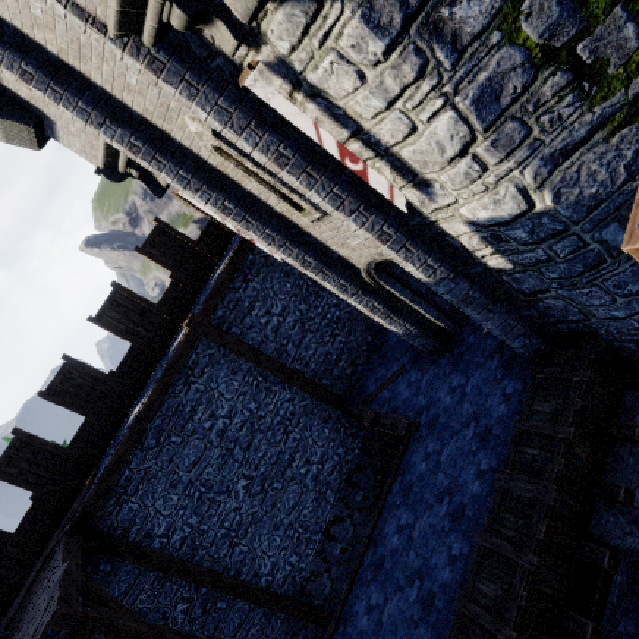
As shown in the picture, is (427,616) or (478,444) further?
(478,444)

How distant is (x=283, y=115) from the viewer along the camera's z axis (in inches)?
234

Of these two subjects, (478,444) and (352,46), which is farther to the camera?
(478,444)

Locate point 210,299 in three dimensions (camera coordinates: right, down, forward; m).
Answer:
(-2.77, -0.54, 12.01)

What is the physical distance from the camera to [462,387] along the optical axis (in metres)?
10.1

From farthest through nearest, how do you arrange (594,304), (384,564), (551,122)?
(384,564), (594,304), (551,122)

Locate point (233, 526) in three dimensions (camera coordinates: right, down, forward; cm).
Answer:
(-214, 518, 1223)

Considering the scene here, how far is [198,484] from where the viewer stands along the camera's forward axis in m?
11.9

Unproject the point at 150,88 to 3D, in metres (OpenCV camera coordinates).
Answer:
(-2.66, -3.66, 7.25)

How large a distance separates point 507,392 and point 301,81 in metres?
6.67

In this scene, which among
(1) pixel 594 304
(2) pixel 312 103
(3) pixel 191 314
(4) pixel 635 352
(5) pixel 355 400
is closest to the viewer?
(2) pixel 312 103

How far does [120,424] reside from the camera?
12.1 metres

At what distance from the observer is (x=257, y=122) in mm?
6236

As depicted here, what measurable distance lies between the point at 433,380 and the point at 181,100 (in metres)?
7.91

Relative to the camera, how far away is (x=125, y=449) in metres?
11.1

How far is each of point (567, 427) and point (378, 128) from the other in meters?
5.52

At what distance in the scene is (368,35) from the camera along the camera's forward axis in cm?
481

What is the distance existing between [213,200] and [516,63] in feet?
19.4

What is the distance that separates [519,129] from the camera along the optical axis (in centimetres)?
535

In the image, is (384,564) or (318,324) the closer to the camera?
(384,564)

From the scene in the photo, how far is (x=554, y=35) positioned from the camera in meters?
4.78

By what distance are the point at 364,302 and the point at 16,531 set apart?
9.36 metres

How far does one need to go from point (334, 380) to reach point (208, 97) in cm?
909
